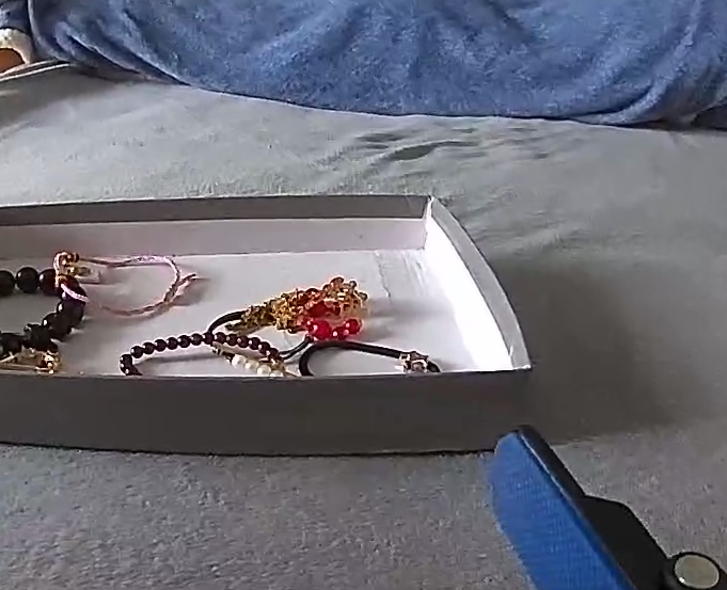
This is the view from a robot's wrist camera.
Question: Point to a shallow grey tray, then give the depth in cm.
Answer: <178, 416>, 22 centimeters

